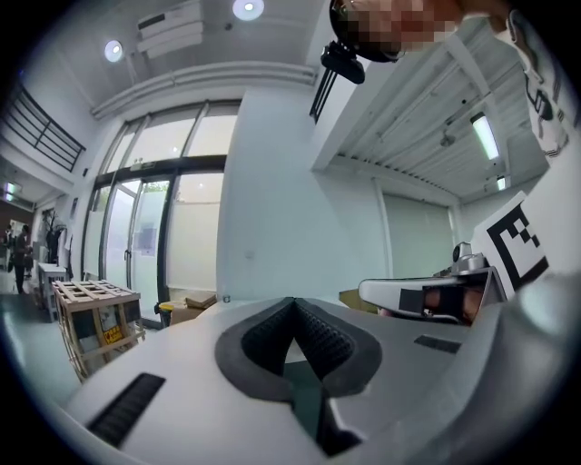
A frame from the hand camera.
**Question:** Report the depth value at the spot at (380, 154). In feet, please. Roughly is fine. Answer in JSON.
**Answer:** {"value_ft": 6}

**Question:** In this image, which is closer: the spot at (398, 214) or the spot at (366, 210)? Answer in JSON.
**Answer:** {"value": "spot at (366, 210)"}

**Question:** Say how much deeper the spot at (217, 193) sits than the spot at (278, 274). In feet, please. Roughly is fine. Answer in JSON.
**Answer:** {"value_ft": 1}

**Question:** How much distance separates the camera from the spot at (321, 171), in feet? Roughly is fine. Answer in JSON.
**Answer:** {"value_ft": 6}

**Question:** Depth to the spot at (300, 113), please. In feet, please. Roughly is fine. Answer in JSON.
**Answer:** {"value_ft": 7}

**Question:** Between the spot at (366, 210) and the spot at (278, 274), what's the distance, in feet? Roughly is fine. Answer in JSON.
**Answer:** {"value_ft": 5}

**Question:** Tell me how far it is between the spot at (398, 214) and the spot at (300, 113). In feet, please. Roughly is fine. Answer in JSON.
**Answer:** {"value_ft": 9}

